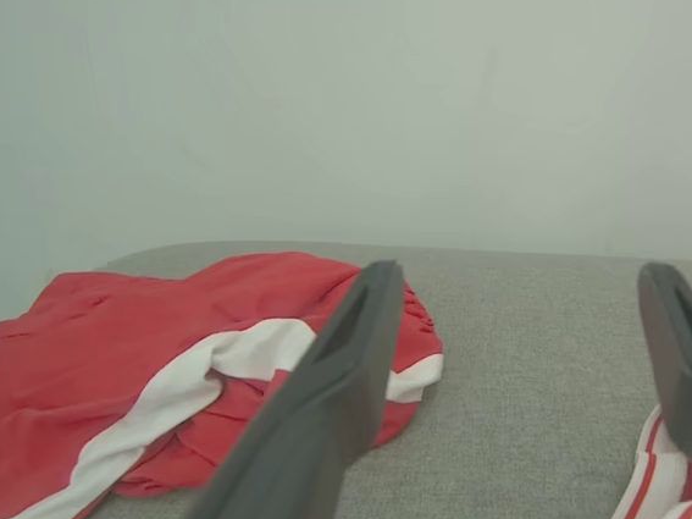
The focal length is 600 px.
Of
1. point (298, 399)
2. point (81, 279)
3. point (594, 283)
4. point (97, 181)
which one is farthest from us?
point (97, 181)

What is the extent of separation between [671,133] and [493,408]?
1.403 ft

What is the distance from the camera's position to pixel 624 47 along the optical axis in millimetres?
540

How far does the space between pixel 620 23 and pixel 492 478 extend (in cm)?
47.5

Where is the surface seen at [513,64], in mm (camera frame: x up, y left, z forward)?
(199, -166, 573)

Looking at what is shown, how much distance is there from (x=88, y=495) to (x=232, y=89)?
1.526ft

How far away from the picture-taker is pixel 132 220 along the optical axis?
0.742 metres

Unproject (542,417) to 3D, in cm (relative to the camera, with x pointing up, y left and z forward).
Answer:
(-8.2, -10.0, 28.9)

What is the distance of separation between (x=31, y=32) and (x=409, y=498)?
633 mm

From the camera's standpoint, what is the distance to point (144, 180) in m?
0.718

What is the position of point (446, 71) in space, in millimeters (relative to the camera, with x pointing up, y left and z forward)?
(192, -101, 592)

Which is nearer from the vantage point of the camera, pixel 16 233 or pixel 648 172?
pixel 648 172

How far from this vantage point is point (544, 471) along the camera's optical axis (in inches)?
10.22

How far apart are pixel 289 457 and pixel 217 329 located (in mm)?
269

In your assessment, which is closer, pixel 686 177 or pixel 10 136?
pixel 686 177

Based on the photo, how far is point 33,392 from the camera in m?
0.347

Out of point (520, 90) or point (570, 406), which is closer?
point (570, 406)

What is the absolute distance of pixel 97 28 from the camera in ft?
2.164

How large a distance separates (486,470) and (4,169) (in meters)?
0.680

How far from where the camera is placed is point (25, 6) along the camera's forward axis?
0.666 metres

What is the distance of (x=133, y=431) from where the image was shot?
0.291m

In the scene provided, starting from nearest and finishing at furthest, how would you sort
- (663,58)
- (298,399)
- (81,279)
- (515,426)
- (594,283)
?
1. (298,399)
2. (515,426)
3. (594,283)
4. (81,279)
5. (663,58)

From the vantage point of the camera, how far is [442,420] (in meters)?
0.296
